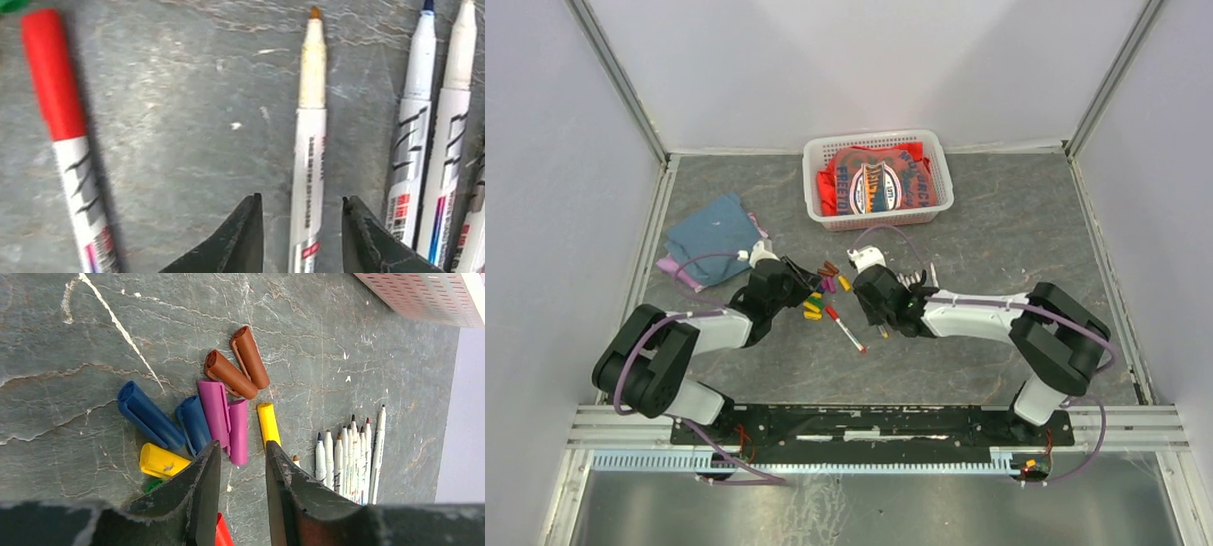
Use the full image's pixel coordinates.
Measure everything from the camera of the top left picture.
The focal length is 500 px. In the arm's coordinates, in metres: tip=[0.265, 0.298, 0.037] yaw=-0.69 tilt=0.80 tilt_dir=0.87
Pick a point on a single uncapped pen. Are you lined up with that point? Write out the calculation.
Single uncapped pen: pixel (308, 143)
Spot straight below the gripper: (301, 203)
Gap right in the image ≈ 0.001 m
Gap up in the image ≈ 0.020 m
Image right, in the arm's axes = (cos(yaw), sin(yaw)) = (cos(-0.69), sin(-0.69)) = (0.771, -0.637)
Image up, in the arm's axes = (-sin(yaw), cos(yaw)) = (0.637, 0.771)
Move = gap right × image right + gap up × image up = 0.001 × (0.771, -0.637) + 0.020 × (0.637, 0.771) = (0.014, 0.015) m
Goal = tip + move = (0.265, 0.298) + (0.014, 0.015) = (0.279, 0.313) m
Length of the move = √(0.014² + 0.015²) = 0.021 m
Lined up (within 0.02 m)? 0.021 ≥ 0.02, so no
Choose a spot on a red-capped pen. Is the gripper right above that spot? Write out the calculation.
Red-capped pen: pixel (71, 161)
Spot straight below the gripper: (301, 203)
Gap right in the image ≈ -0.076 m
Gap up in the image ≈ 0.014 m
Image right, in the arm's axes = (cos(yaw), sin(yaw)) = (cos(-0.69), sin(-0.69)) = (0.771, -0.637)
Image up, in the arm's axes = (-sin(yaw), cos(yaw)) = (0.637, 0.771)
Move = gap right × image right + gap up × image up = -0.076 × (0.771, -0.637) + 0.014 × (0.637, 0.771) = (-0.050, 0.059) m
Goal = tip + move = (0.265, 0.298) + (-0.050, 0.059) = (0.215, 0.357) m
Length of the move = √((-0.050)² + 0.059²) = 0.077 m
Lined up (within 0.02 m)? 0.077 ≥ 0.02, so no
